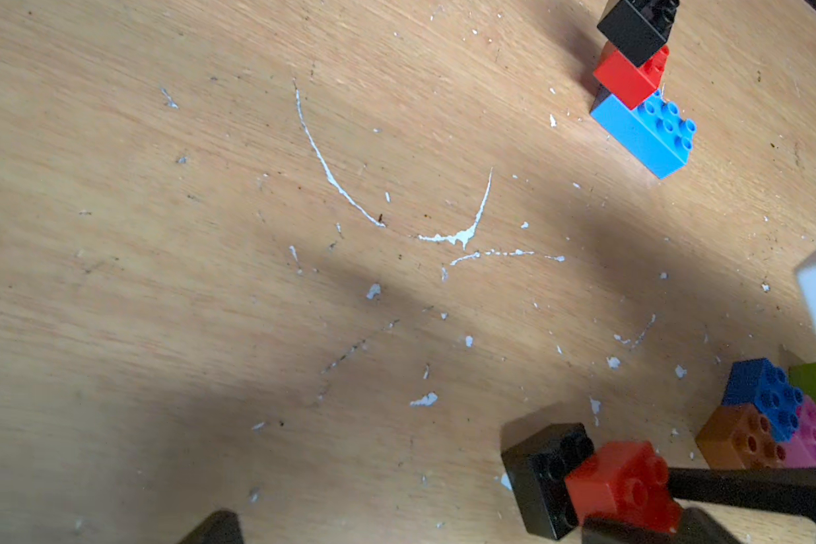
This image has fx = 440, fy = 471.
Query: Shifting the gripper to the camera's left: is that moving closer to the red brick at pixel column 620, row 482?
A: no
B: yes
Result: A
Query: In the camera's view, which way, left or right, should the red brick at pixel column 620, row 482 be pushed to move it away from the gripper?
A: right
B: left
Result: A
